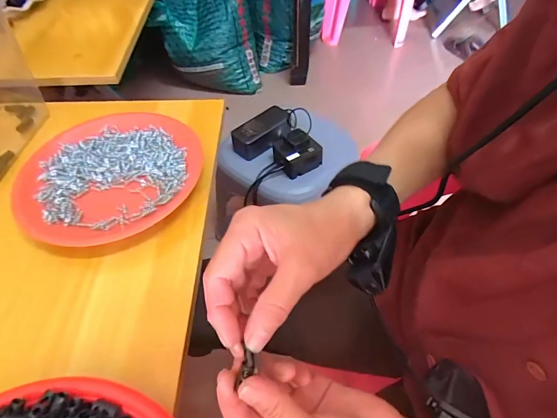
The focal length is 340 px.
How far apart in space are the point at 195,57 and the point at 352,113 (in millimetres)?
904

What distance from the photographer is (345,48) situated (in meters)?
1.656

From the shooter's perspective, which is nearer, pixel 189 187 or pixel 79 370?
pixel 79 370

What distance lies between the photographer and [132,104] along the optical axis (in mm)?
498

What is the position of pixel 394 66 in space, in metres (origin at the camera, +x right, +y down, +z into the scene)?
(0.616, -0.750, 1.763)

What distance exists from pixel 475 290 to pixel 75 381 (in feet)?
1.006

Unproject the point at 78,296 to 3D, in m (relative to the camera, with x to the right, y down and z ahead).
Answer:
(-0.191, 0.084, 0.332)

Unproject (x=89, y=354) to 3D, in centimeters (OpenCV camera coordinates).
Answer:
(-15.3, 11.9, 28.2)

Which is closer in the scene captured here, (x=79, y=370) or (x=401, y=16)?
(x=79, y=370)

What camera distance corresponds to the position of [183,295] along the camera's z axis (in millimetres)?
332

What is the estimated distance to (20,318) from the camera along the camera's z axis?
0.330 metres

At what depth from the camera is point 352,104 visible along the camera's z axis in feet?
5.868

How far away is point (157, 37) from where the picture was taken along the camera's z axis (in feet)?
3.929

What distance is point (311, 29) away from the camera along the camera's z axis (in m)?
1.365

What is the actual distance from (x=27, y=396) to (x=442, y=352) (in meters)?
0.311

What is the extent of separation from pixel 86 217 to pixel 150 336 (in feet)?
0.498

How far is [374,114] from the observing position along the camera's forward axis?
1.844 m

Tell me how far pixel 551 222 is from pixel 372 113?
5.734ft

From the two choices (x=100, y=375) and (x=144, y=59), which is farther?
(x=144, y=59)

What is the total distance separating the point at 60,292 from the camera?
337 mm

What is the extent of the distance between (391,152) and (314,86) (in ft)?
4.831

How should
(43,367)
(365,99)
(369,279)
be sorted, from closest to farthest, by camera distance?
(369,279), (43,367), (365,99)

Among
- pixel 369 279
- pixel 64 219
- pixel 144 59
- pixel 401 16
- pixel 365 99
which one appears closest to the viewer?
pixel 369 279
